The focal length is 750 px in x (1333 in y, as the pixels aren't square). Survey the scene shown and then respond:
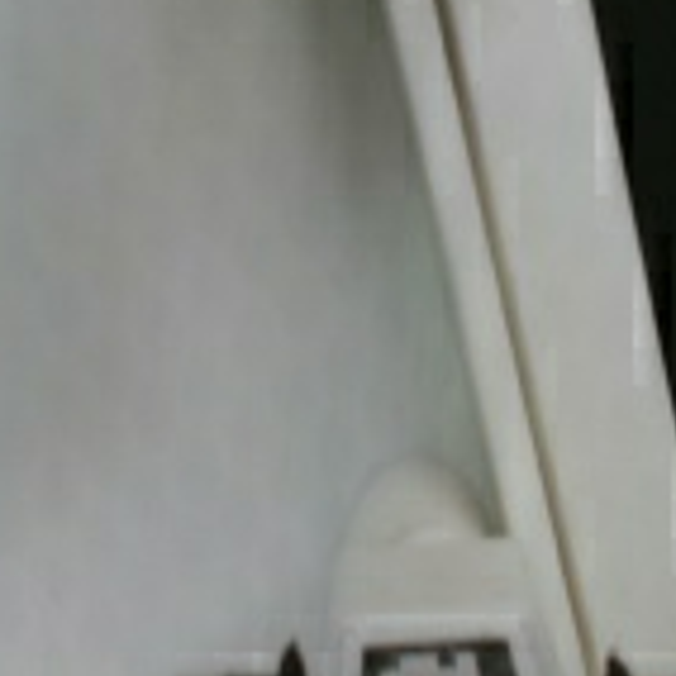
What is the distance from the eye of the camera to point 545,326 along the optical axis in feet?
0.393

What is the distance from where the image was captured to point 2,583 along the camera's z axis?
0.506 ft

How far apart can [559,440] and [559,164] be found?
26 mm

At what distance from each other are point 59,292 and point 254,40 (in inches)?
1.79

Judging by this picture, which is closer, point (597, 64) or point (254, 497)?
point (597, 64)

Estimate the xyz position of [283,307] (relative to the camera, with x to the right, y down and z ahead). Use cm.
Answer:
(-1.1, -0.3, 14.8)

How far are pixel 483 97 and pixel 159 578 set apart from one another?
8.4 cm

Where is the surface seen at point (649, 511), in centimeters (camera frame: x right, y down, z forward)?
(5.3, 1.7, 12.3)

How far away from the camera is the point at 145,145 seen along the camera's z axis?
0.476ft

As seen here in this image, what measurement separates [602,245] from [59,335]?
10.0 cm

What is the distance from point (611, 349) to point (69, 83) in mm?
101

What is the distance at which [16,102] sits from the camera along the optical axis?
14.5 cm

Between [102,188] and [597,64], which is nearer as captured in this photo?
[597,64]

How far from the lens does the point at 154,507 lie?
0.152m

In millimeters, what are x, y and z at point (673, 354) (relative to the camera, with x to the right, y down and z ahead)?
(68, 2, 147)

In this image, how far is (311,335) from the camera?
0.485 ft

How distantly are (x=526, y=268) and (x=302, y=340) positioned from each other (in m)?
0.048

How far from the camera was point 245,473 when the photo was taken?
0.151 m

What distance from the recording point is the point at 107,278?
0.148 meters

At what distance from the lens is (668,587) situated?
4.93 inches
